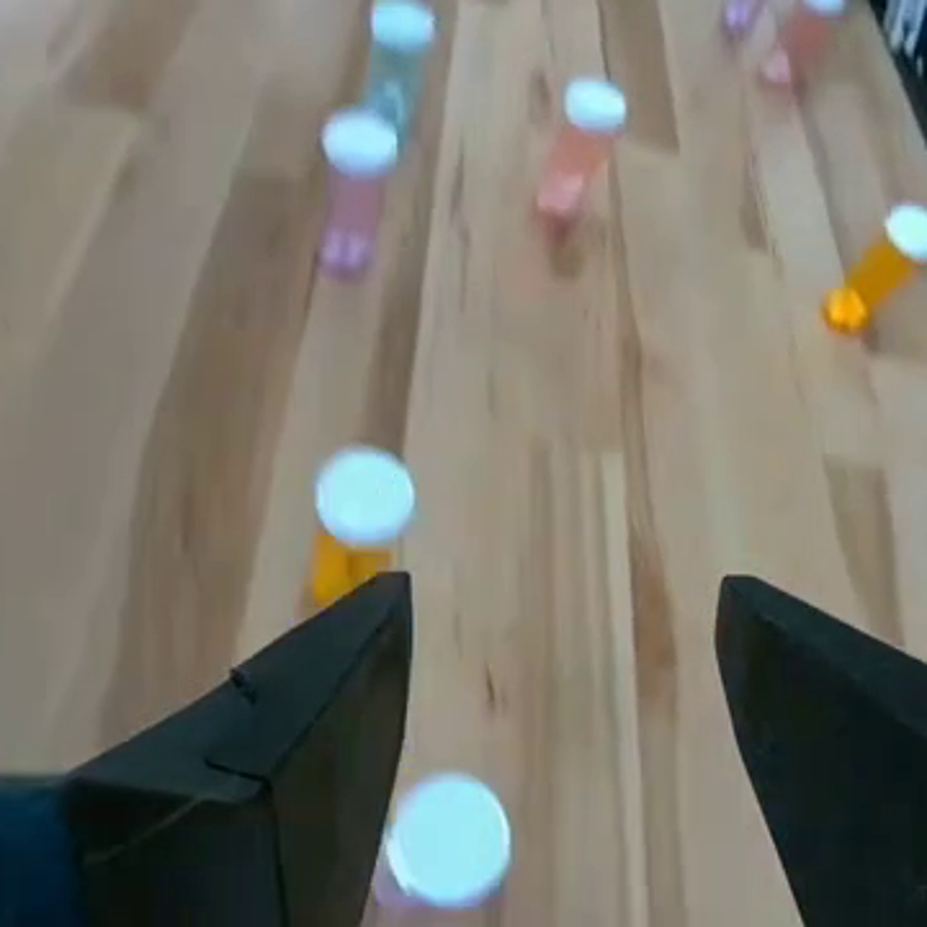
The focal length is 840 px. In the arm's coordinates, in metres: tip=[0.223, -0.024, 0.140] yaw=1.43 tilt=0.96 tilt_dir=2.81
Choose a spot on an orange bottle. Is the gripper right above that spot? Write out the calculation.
Orange bottle: pixel (359, 518)
Going straight down, the gripper lands at: (427, 797)
Gap right in the picture ≈ -0.024 m
Gap up in the picture ≈ 0.068 m
Picture right, in the arm's axes = (cos(yaw), sin(yaw)) = (cos(1.43), sin(1.43)) = (0.140, 0.990)
Picture up, in the arm's axes = (-sin(yaw), cos(yaw)) = (-0.990, 0.140)
Move = gap right × picture right + gap up × picture up = -0.024 × (0.140, 0.990) + 0.068 × (-0.990, 0.140) = (-0.071, -0.014) m
New position = tip + move = (0.223, -0.024) + (-0.071, -0.014) = (0.152, -0.038) m
Distance to move = √((-0.071)² + (-0.014)²) = 0.072 m
Lined up (within 0.02 m)? 0.072 ≥ 0.02, so no
